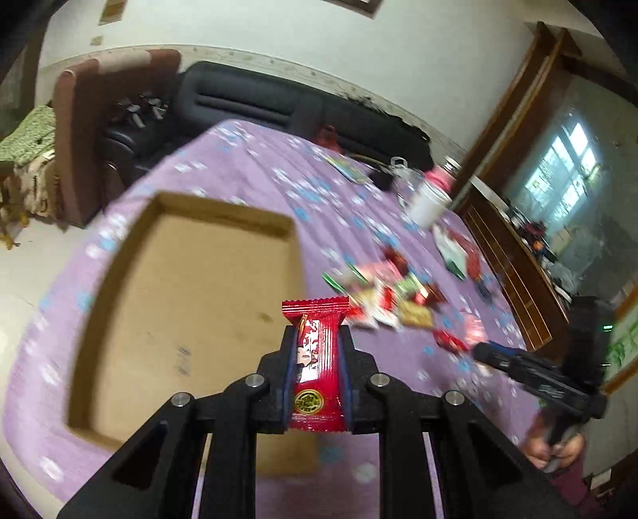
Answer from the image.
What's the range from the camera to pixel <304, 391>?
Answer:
9.4cm
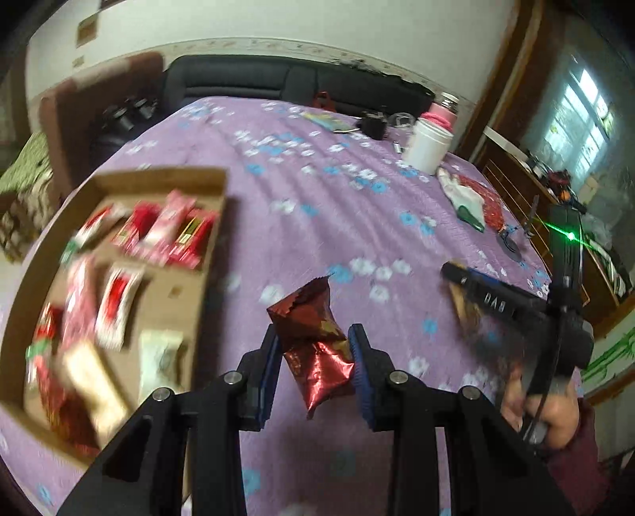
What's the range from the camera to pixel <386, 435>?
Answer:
15.0cm
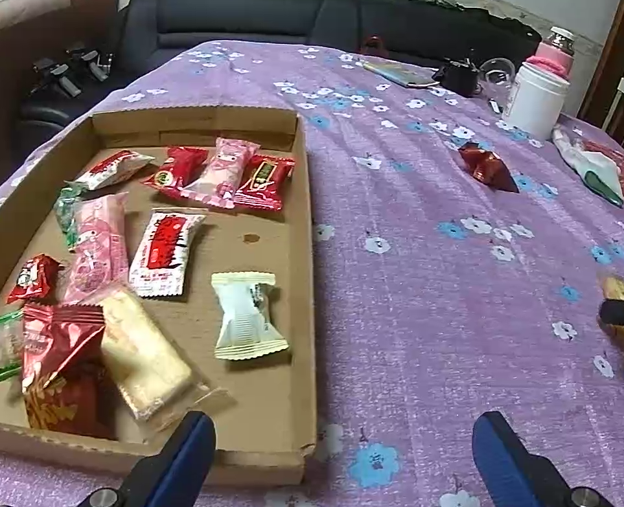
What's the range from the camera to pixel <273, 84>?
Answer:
52.6cm
